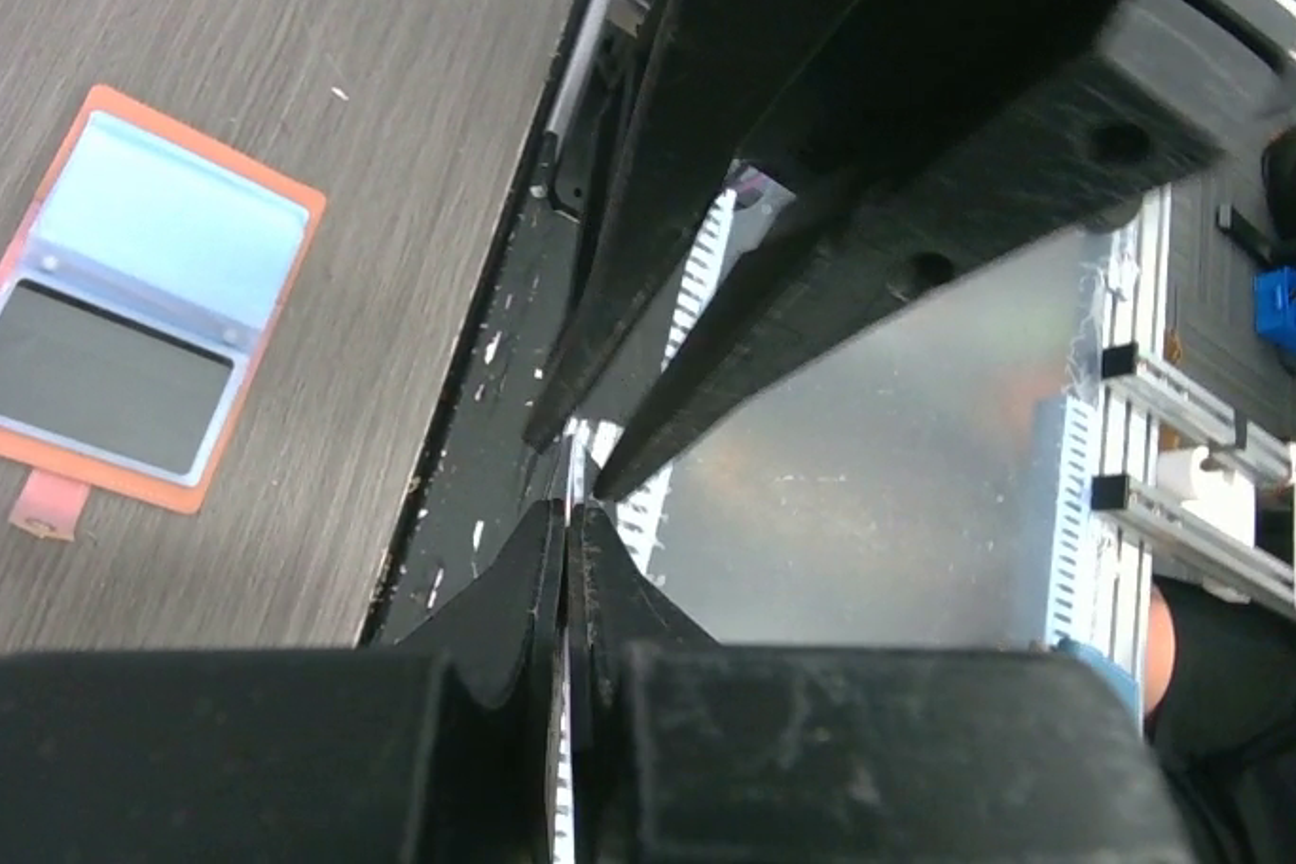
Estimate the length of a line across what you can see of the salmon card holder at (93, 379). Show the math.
Actual size ≈ 18.3 cm
Opposite edges: (24, 527), (217, 141)
Size in pixels = sqrt((217 - 24)^2 + (527 - 141)^2) = 432 px
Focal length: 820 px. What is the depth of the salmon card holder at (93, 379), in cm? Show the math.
Depth = focal length * actual size / size in pixels = 820 * 18.3 / 432 = 34.7 cm
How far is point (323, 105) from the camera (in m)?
0.40
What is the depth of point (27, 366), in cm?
31.8
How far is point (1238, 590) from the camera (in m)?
0.72
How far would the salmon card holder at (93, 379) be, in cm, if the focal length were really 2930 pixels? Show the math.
Depth = focal length * actual size / size in pixels = 2930 * 18.3 / 432 = 124.1 cm
